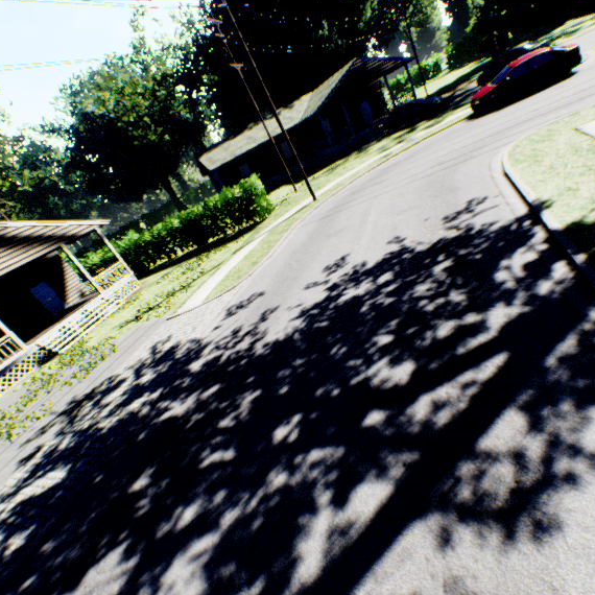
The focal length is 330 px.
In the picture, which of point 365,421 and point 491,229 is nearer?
point 365,421

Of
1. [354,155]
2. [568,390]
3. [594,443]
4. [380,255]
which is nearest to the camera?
[594,443]

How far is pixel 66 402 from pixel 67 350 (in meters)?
7.34

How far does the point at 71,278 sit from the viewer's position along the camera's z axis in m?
24.1

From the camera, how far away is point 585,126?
965cm

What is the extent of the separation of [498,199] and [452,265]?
3.14 metres

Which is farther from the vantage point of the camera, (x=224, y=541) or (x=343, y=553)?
(x=224, y=541)

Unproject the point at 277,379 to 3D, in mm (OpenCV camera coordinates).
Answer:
(-388, 1598, 6549)

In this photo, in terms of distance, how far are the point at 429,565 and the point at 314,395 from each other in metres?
2.89

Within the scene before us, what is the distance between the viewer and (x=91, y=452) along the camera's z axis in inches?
294

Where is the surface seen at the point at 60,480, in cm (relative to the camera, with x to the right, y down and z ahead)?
(-494, 382, 711)

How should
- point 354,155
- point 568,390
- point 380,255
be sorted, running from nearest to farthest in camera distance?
1. point 568,390
2. point 380,255
3. point 354,155

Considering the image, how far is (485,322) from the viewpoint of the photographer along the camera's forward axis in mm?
5208

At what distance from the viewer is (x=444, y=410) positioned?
4.27 metres

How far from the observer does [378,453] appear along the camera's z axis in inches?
166

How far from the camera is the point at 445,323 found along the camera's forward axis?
5629 mm

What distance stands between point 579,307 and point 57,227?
76.2 ft

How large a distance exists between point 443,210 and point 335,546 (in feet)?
29.3

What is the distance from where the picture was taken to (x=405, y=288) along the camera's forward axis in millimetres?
7103

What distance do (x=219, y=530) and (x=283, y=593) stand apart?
4.20 ft

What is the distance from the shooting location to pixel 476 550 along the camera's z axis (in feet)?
9.73

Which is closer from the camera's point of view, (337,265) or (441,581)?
(441,581)

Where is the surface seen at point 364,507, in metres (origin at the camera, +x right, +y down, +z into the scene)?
(0.76, 2.35, 3.74)
